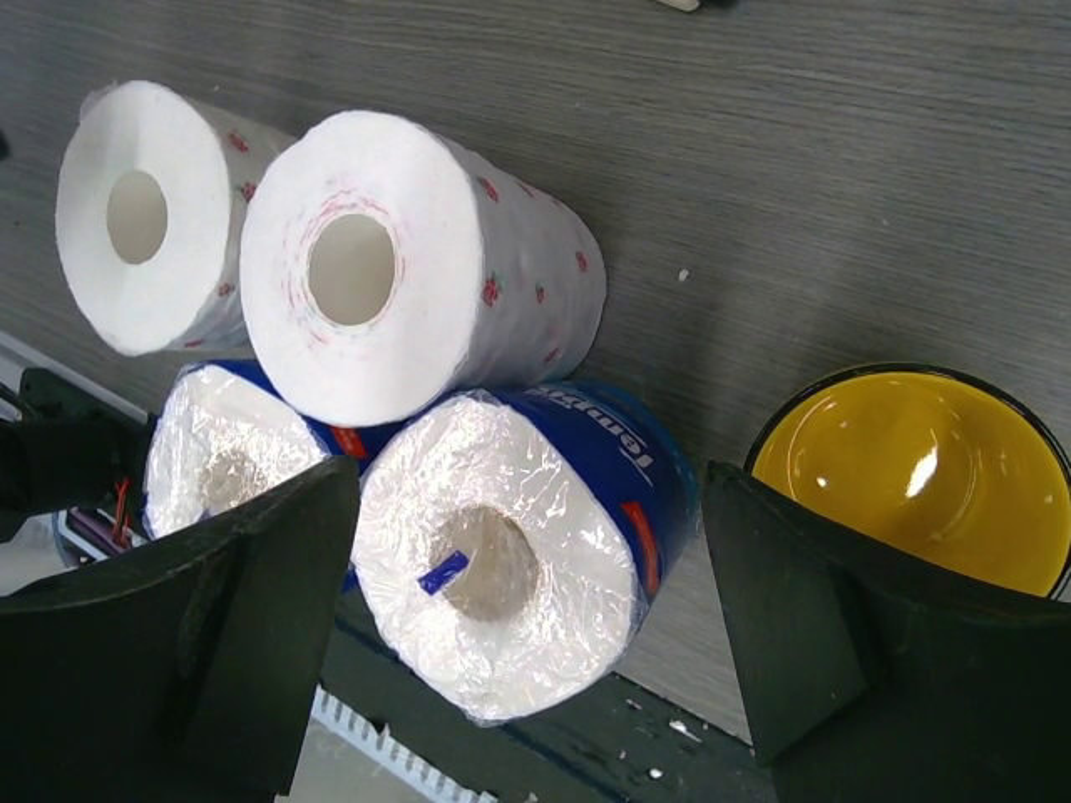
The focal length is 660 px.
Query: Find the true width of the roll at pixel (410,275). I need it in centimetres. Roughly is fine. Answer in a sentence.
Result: The real-world width of the roll at pixel (410,275) is close to 9cm.
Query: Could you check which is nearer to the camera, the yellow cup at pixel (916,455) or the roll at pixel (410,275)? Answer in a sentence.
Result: In the comparison between the yellow cup at pixel (916,455) and the roll at pixel (410,275), the closer to the camera is the roll.
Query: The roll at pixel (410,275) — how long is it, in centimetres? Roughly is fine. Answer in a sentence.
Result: Measured end to end, the roll at pixel (410,275) is approximately 14cm.
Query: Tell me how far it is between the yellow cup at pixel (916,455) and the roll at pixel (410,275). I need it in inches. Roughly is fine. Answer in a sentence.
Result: The roll at pixel (410,275) lies at a distance from the yellow cup at pixel (916,455) of about 8in.
